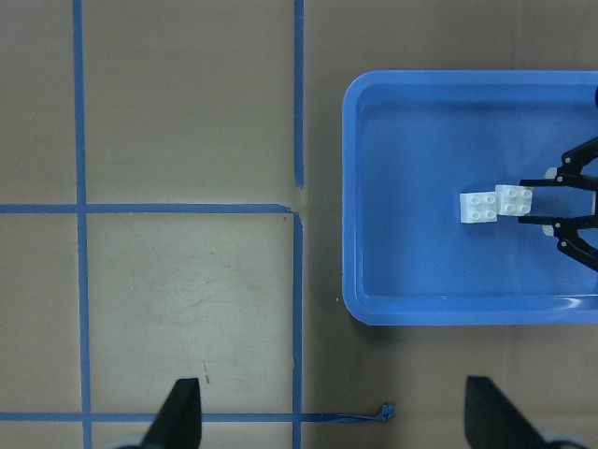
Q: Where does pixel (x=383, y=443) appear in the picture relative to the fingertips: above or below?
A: In the picture, pixel (x=383, y=443) is below the fingertips.
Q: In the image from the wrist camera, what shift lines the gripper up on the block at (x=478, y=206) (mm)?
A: Shift it 174 mm right and 44 mm up.
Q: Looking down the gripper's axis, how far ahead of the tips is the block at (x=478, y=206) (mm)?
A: Still 310 mm.
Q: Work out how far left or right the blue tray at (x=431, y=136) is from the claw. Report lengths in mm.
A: 128 mm right, roughly.
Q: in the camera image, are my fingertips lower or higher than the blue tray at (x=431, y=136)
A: The fingertips are lower in the camera image.
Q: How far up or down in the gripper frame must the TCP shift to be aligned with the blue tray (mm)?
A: That's 120 mm up, gripper frame.
